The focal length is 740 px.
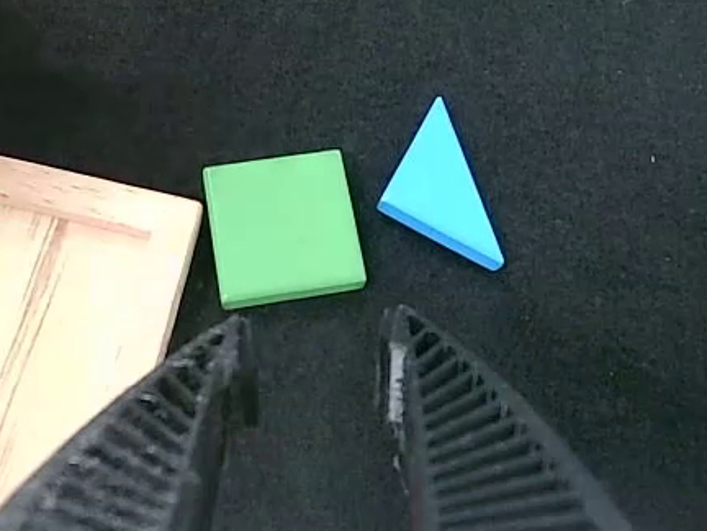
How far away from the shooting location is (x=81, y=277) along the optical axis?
0.591 feet

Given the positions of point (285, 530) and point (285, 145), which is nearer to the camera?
point (285, 530)

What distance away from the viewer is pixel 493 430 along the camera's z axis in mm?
107

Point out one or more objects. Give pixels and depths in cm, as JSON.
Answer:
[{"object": "blue triangle", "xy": [447, 189], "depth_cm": 18.8}, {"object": "green square", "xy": [285, 226], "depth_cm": 18.1}]

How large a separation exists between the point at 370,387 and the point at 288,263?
0.036 meters

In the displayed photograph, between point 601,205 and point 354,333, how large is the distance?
0.246 ft

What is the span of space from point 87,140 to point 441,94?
0.096m

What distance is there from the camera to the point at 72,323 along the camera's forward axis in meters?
0.177

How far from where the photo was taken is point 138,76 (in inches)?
7.80

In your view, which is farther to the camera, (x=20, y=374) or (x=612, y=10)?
(x=612, y=10)

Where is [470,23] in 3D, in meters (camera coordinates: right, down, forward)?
(0.033, -0.069, 0.213)

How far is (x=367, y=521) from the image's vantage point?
6.77 inches

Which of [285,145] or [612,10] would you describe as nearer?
[285,145]

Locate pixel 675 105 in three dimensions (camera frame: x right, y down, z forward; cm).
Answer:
(8.9, -4.5, 21.2)

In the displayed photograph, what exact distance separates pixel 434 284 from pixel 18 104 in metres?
0.119

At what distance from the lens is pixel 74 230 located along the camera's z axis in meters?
0.183

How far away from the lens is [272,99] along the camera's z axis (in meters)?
0.200

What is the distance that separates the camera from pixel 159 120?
0.640ft
